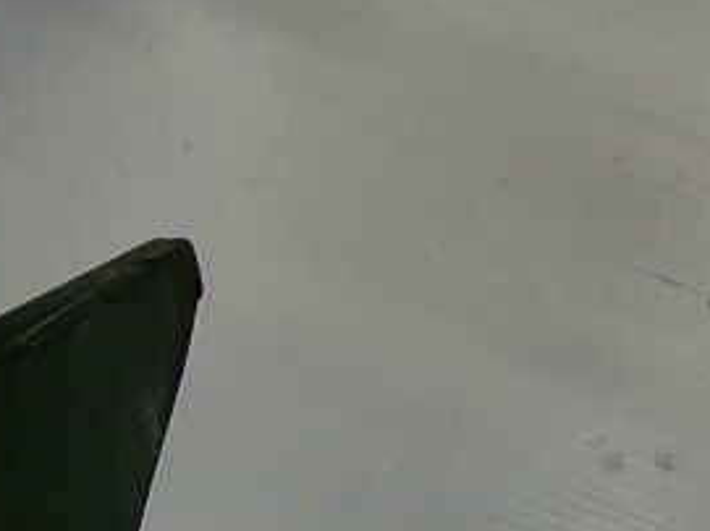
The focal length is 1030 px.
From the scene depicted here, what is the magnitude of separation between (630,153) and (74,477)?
229 millimetres

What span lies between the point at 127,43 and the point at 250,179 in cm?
7.3

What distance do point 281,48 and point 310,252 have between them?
72 millimetres

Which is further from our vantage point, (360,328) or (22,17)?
(22,17)

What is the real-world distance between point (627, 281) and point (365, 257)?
0.085m

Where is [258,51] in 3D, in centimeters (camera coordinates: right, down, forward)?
(-3.3, -7.5, 35.9)

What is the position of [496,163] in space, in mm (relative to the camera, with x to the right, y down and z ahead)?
(45, -33, 324)

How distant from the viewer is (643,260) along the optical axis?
30.4cm

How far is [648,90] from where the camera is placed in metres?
0.307

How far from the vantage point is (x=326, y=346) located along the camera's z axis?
34.1 centimetres

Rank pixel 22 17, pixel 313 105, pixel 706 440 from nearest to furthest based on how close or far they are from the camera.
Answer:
pixel 706 440 < pixel 313 105 < pixel 22 17

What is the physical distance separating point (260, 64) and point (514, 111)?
93 mm

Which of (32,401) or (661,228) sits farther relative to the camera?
(661,228)

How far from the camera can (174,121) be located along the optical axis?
1.211 ft

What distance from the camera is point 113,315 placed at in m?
0.128

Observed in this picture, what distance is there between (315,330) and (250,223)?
0.143ft

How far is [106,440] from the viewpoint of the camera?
127 millimetres

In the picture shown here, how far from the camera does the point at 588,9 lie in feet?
1.036

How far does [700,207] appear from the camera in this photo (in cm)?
29.8

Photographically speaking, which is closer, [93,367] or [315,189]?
[93,367]

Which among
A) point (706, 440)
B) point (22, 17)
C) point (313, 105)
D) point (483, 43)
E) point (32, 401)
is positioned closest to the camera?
point (32, 401)

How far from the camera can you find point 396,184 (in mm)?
336

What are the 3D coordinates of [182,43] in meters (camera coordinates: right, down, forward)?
(-0.061, -0.079, 0.371)
